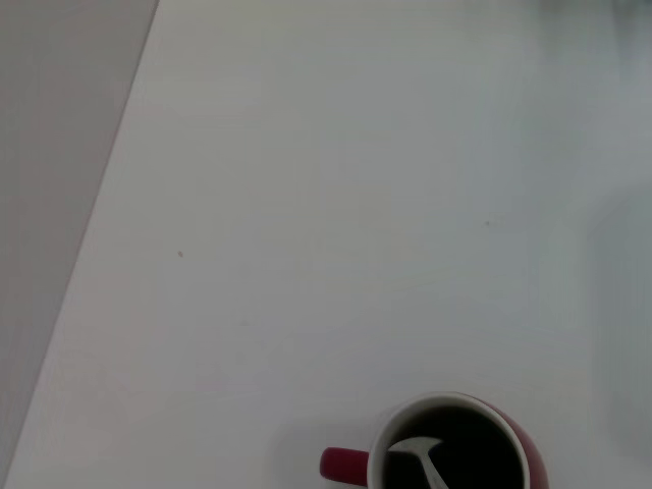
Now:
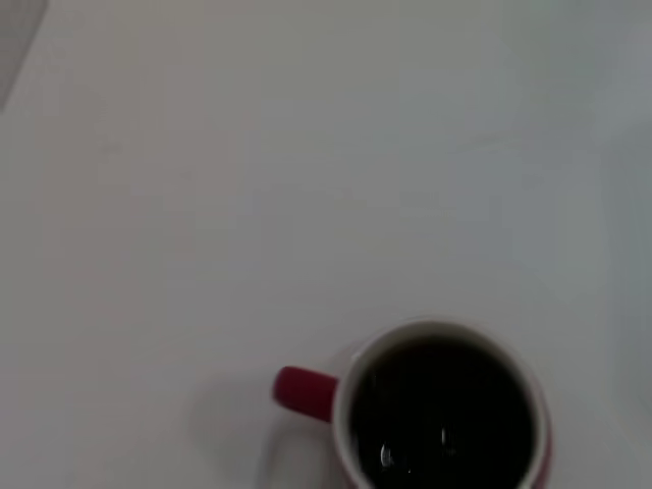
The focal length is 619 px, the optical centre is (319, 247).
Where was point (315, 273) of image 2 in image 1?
[352, 351]
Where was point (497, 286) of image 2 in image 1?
[502, 351]
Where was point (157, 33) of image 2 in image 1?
[205, 157]
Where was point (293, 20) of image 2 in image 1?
[315, 137]
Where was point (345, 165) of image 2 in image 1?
[368, 257]
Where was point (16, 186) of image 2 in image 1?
[105, 297]
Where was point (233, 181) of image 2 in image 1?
[278, 278]
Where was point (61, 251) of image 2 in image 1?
[146, 348]
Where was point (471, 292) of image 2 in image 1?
[481, 358]
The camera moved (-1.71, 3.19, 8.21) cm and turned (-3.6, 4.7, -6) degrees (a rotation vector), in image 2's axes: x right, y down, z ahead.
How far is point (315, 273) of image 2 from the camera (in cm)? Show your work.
Same point in image 1: (352, 351)
Lens distortion: small
Without the rotation = (352, 351) rotated by (3.6, -4.7, 6) degrees = (292, 312)
Parallax in y = 312 - 273 = 39 px
Pixels from centre = 312 - 247 = 65 px
Depth = (focal length * move down - pixels from centre * move ahead) / parallax = (619 * 3.19 - 65 * 8.21) / 39 = (1974.61 - 533.65) / 39 = 1440.96 / 39 = 36.9 cm
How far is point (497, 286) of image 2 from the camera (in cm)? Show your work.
Same point in image 1: (502, 351)
Lens distortion: small
Without the rotation = (502, 351) rotated by (3.6, -4.7, 6) degrees = (437, 325)
Parallax in x = 437 - 497 = -60 px
Pixels from centre = 437 - 319 = 118 px
Depth = (focal length * move right - pixels from centre * move ahead) / parallax = (619 * (-1.71) - 118 * 8.21) / (-60) = (-1058.49 - 968.78) / (-60) = -2027.27 / (-60) = 33.8 cm
